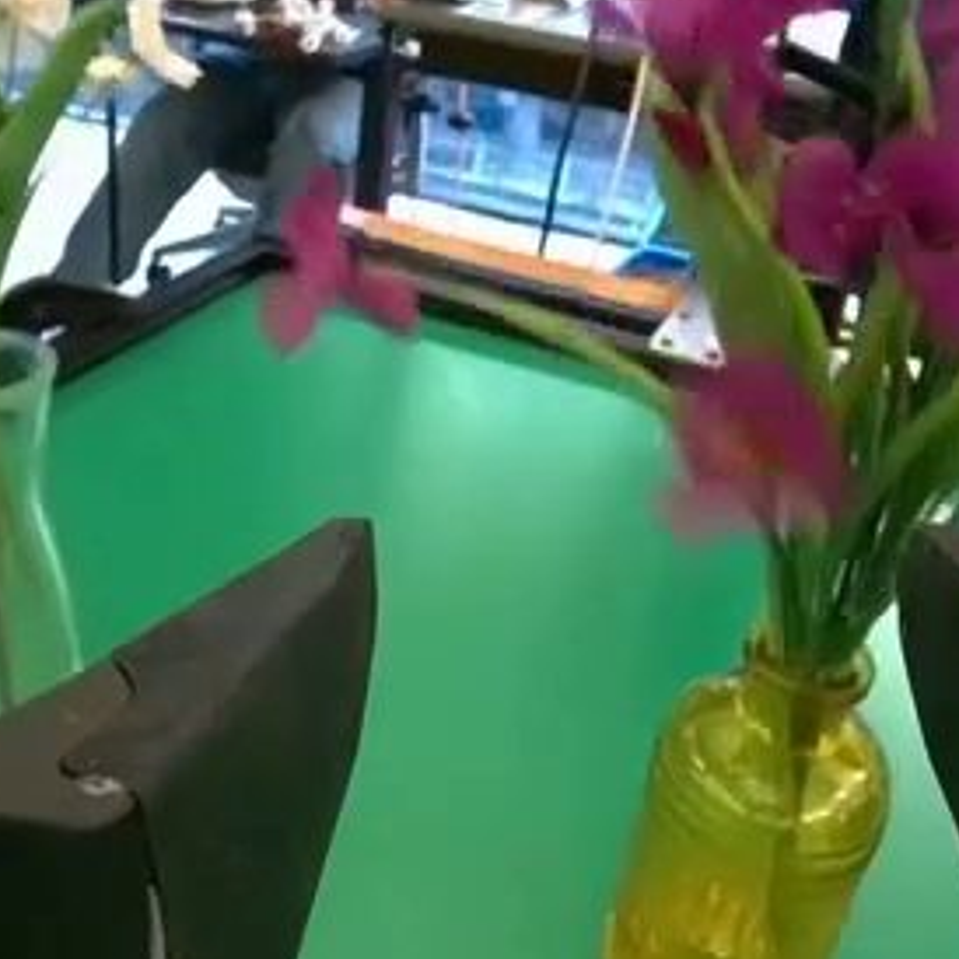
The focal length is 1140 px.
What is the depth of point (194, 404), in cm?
61.5
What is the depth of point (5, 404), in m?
0.314
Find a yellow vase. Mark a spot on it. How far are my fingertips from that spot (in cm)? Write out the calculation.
Where the fingertips would meet: at (618, 587), depth ≈ 11.0 cm
Yellow vase: at (771, 778), depth ≈ 27.8 cm
Forward = object depth − fingertip depth = 27.8 − 11.0 = 16.8 cm
Right of the fingertips ≈ 5.3 cm
Down from the fingertips ≈ 7.7 cm
Distance = √(forward² + right² + down²) = √(16.8² + 5.3² + 7.7²) = 19.2 cm
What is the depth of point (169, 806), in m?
0.062
